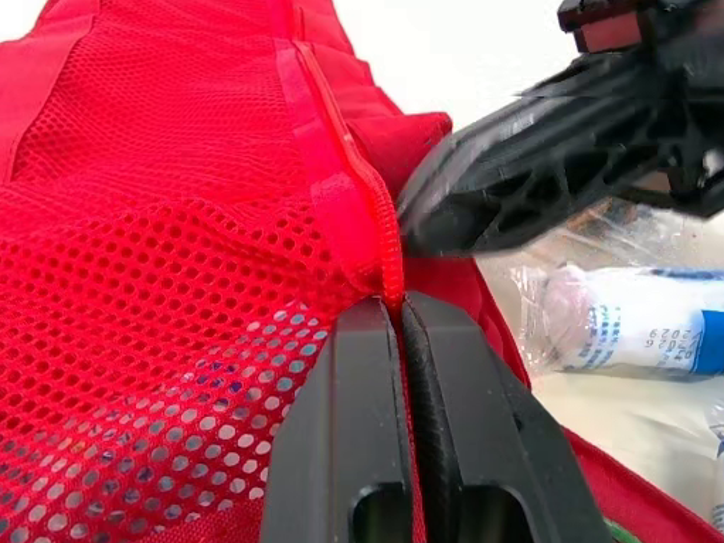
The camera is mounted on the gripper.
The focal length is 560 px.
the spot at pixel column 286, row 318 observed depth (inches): 4.4
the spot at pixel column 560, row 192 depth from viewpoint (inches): 5.0
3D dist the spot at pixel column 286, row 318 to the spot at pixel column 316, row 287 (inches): 0.3
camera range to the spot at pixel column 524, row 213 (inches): 5.0
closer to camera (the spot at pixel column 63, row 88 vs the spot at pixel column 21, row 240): spot at pixel column 21, row 240
